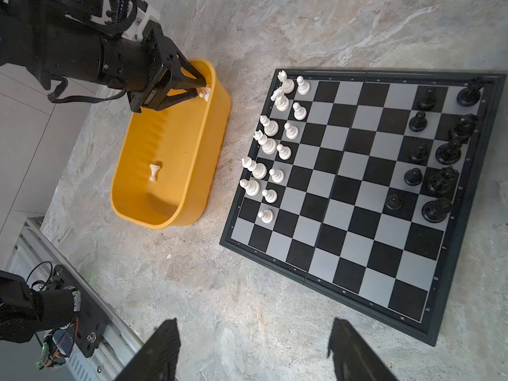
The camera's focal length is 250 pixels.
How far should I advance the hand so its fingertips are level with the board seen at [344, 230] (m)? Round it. 0.16m
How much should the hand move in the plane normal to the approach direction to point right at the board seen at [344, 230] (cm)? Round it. right 10cm; down 7cm
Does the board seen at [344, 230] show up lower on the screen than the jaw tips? no
